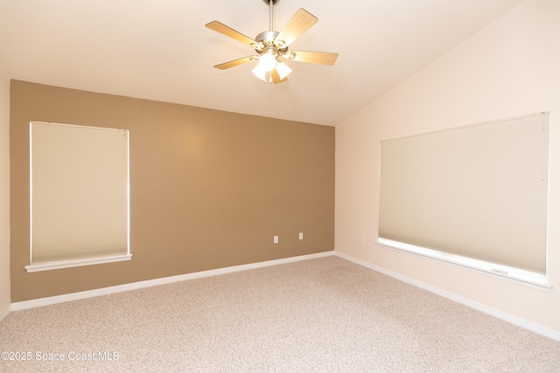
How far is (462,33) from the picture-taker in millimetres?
2795

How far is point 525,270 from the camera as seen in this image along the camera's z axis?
2479 millimetres

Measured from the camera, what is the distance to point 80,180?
9.94 ft

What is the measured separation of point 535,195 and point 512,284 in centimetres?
93

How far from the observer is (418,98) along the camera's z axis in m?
3.39

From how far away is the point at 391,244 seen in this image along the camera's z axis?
383 centimetres

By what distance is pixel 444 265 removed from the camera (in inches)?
122

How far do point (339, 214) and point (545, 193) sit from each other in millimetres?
2856

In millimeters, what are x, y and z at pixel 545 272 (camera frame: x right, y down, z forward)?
(2497, 814, 2346)

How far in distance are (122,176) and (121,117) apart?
77 cm

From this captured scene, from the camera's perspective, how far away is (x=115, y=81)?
2.93m

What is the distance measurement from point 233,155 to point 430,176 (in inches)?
111

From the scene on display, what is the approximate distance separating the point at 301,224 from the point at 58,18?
3956mm

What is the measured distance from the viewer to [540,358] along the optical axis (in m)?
2.00

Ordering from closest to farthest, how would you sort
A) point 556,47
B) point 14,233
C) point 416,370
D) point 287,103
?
point 416,370 < point 556,47 < point 14,233 < point 287,103

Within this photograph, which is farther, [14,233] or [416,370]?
[14,233]

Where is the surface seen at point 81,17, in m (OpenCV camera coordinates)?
(-1.66, -1.42, 2.09)

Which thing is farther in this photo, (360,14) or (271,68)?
(360,14)

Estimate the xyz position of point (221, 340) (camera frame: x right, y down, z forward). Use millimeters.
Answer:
(-521, 1378, 2232)

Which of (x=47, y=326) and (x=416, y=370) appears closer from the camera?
(x=416, y=370)

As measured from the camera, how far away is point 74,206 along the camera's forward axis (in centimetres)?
300

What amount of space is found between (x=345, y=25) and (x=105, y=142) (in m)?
3.12

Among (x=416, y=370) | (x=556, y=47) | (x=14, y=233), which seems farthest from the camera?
(x=14, y=233)
